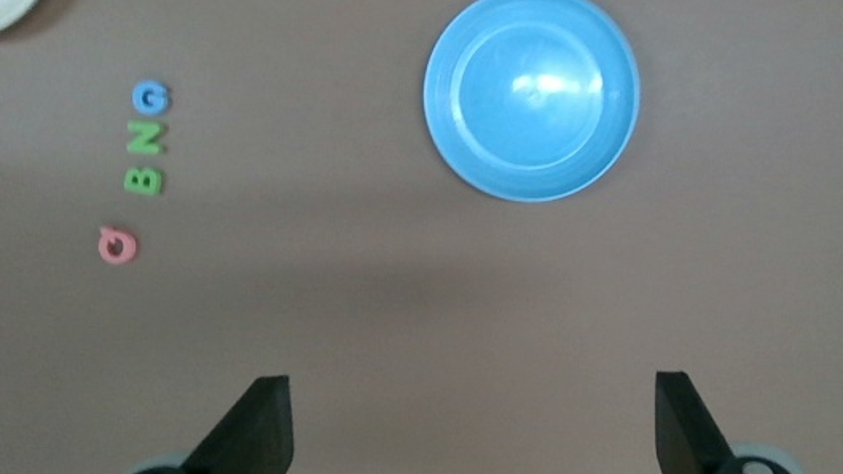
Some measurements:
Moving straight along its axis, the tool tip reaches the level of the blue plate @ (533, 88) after 43.4 centimeters.
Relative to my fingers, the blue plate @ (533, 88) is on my right.
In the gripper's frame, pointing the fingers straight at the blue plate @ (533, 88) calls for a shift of 3.3 centimeters to the right and 7.7 centimeters up.
